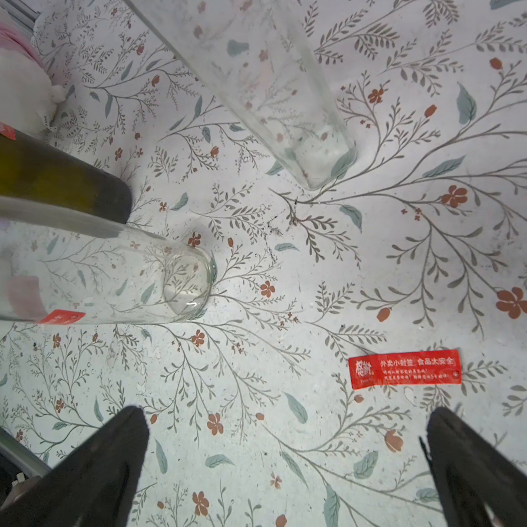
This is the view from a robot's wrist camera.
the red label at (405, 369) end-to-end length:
7 cm
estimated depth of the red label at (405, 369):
21 cm
